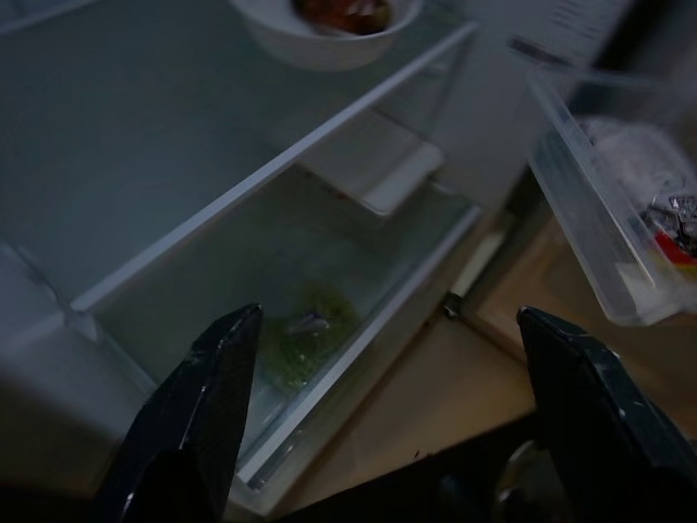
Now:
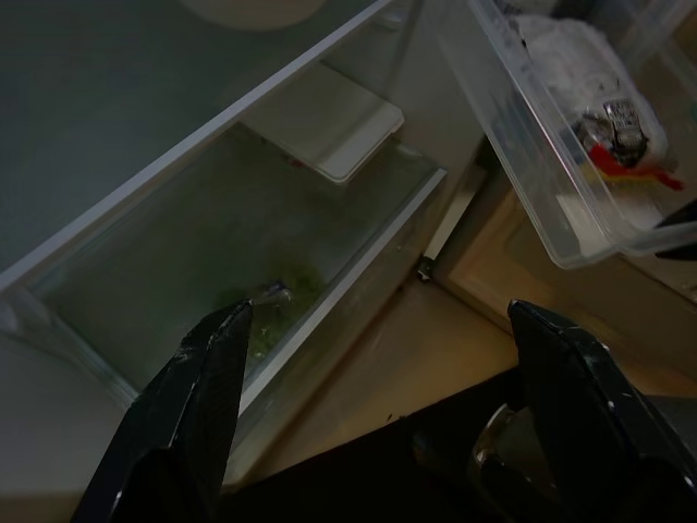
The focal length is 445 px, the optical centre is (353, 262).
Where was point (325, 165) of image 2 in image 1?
[369, 198]
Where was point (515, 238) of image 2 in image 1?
[549, 274]
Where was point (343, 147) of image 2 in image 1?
[387, 182]
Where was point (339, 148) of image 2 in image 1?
[383, 183]
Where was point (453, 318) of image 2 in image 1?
[479, 356]
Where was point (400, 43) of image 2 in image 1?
[443, 87]
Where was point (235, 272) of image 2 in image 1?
[277, 299]
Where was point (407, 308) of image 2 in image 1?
[433, 345]
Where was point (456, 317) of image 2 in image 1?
[482, 355]
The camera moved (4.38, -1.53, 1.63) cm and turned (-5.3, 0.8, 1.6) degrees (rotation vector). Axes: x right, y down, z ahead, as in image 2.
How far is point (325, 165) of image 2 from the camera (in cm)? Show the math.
In image 1: (369, 198)
Lens distortion: small
Corrected for the turn = (369, 198) rotated by (5.3, -0.8, -1.6) degrees = (361, 155)
Shift in x = 361 − 325 = 36 px
Pixels from centre = 361 − 353 = 8 px
Depth = (focal length × move right − pixels from centre × move ahead) / shift = (445 × 4.38 − 8 × 1.63) / 36 = (1949.1 − 13.04) / 36 = 1936.06 / 36 = 53.8 cm
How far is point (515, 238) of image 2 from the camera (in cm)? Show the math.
In image 1: (549, 274)
Lens distortion: small
Corrected for the turn = (549, 274) rotated by (5.3, -0.8, -1.6) degrees = (542, 227)
Shift in x = 542 − 515 = 27 px
Pixels from centre = 542 − 353 = 189 px
Depth = (focal length × move right − pixels from centre × move ahead) / shift = (445 × 4.38 − 189 × 1.63) / 27 = (1949.1 − 308.07) / 27 = 1641.03 / 27 = 60.8 cm
